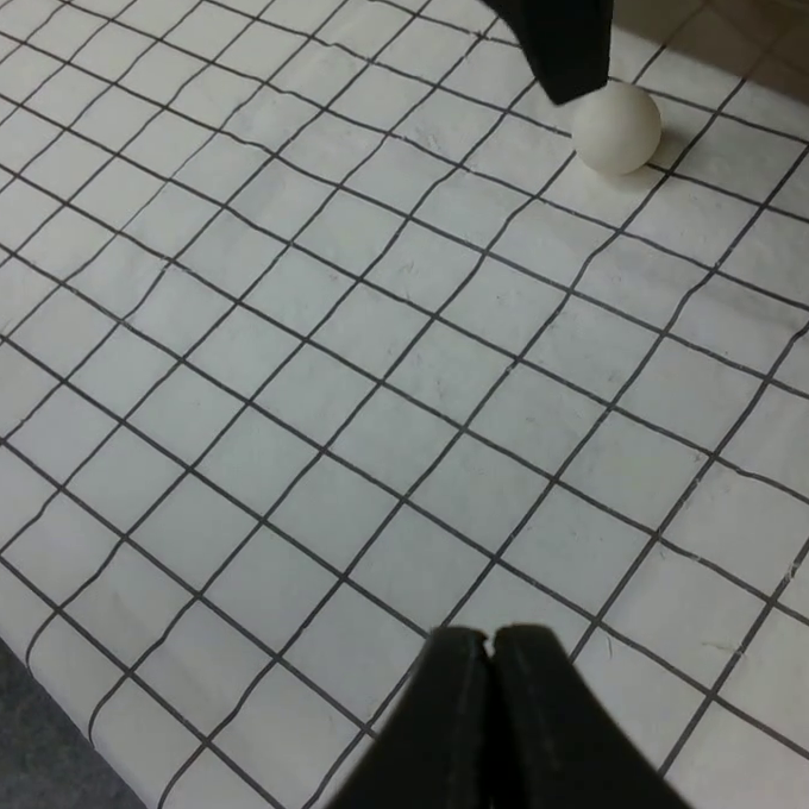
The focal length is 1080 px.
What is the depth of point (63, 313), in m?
0.559
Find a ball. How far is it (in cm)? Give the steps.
Pixel: (614, 127)
Edge pixels: (576, 151), (657, 107)
Apparent span = sqrt((657 - 576)^2 + (151 - 107)^2) = 92 px
Physical span: about 4.0 cm
Distance from the camera = focal length * physical span / apparent span = 1080 * 4.0 / 92 = 47.0 cm
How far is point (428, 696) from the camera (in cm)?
9.8
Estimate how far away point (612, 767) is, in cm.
8.5
